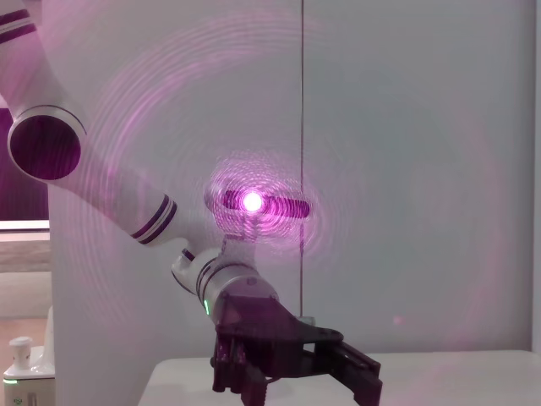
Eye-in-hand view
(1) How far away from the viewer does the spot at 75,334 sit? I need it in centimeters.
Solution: 75.9 cm.
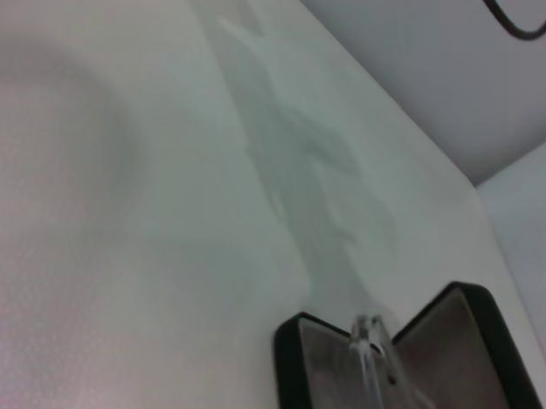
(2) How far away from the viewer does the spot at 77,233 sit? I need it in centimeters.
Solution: 18.5 cm.
